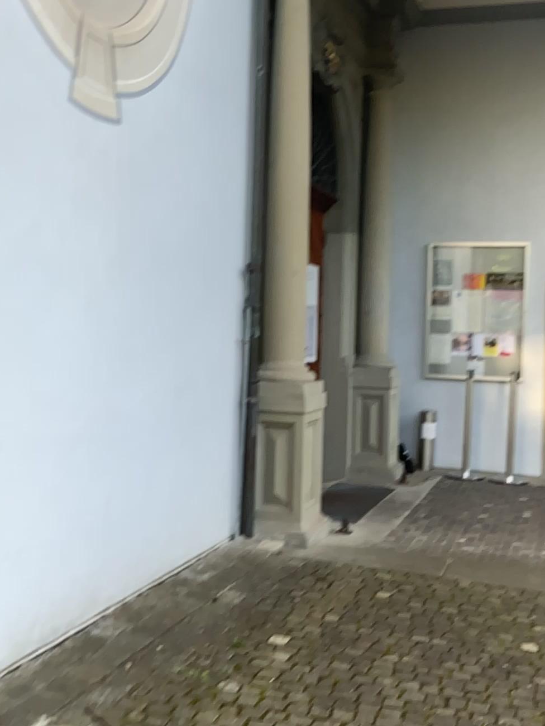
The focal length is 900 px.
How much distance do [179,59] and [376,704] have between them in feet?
10.9

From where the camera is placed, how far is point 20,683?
3.37 m

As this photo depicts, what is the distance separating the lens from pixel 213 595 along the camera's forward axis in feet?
15.3

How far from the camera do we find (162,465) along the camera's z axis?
4.89 m

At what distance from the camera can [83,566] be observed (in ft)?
13.2

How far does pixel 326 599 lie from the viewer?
467 cm

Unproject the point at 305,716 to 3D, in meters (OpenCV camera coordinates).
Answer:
(0.12, 1.26, 3.23)

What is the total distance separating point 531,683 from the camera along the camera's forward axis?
145 inches

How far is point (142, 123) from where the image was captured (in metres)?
4.37

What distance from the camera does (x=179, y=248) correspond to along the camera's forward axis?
16.0 feet

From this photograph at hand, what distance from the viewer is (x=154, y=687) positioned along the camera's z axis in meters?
3.44

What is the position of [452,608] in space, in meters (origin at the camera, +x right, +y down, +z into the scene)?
(0.92, 1.26, 4.61)

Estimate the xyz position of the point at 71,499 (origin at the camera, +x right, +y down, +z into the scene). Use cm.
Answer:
(-86, 58, 390)
